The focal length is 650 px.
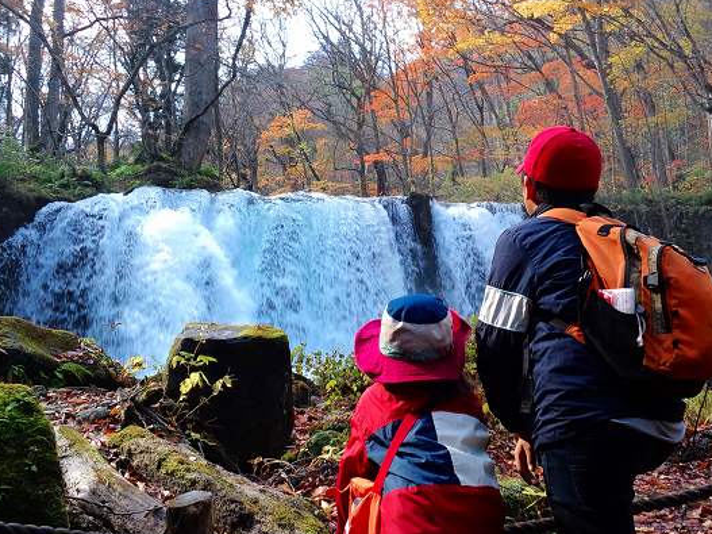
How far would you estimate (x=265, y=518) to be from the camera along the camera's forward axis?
110 inches

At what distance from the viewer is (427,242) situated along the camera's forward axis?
48.7 feet

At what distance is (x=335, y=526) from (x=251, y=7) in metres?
13.4

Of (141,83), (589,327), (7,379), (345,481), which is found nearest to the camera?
(589,327)

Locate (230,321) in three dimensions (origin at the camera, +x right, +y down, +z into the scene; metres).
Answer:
(-2.23, 0.96, 11.58)

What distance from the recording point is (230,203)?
13.0 metres

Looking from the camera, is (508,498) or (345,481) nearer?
(345,481)

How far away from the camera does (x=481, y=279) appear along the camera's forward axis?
1533 cm

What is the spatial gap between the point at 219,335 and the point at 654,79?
1806cm

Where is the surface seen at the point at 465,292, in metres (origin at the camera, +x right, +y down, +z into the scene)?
(2.56, 0.60, 15.11)

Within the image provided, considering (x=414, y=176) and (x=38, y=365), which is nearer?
(x=38, y=365)

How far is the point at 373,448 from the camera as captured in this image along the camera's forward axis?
204 centimetres

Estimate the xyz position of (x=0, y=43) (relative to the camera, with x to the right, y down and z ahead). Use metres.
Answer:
(-10.35, -6.49, 19.12)

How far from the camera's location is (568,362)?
1.81 meters

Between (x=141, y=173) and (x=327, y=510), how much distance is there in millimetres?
13186

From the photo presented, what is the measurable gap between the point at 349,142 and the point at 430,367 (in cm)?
2435

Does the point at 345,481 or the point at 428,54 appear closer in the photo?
the point at 345,481

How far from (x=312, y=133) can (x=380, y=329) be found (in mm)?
26473

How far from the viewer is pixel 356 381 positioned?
6797mm

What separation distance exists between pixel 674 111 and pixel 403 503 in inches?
856

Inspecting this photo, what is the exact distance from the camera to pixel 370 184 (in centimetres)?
2704

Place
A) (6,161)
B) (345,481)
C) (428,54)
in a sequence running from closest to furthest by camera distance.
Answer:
(345,481) < (6,161) < (428,54)

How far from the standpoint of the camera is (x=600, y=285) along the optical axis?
1809 mm
